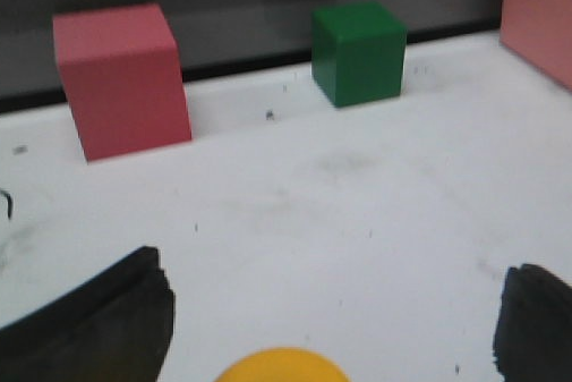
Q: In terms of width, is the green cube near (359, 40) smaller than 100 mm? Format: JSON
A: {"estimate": true}
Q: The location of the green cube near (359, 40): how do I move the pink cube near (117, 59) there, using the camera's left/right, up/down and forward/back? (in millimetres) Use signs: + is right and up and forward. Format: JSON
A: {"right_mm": 129, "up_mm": 24, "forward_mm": 57}
